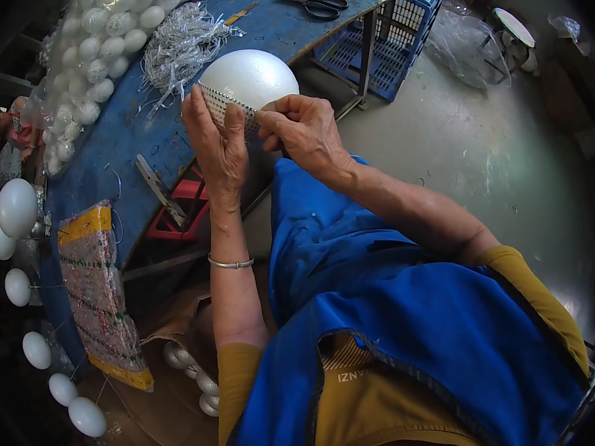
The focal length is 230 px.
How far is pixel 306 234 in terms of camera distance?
476 millimetres

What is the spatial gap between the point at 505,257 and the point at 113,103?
3.083 feet

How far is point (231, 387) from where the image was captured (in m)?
0.205

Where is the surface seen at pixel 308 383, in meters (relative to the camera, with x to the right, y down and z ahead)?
(0.010, 0.145, 0.169)

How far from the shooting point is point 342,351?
7.48 inches

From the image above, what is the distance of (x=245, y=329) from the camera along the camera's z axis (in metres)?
0.287

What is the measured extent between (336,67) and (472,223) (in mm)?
1119

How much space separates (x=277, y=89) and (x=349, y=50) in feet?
3.709

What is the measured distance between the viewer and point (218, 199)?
0.256 meters

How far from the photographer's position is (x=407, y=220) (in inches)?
9.67

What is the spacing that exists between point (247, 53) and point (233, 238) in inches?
9.26

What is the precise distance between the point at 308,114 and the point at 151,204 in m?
0.393

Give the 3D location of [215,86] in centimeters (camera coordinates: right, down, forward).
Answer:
(-9.5, -15.8, 21.6)

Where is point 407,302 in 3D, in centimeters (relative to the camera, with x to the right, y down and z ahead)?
(10.0, 7.2, 18.1)

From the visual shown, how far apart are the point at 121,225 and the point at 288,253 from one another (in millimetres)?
424

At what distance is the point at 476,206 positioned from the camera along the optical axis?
0.915 metres

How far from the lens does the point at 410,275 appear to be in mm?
208

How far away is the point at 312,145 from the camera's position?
203 millimetres
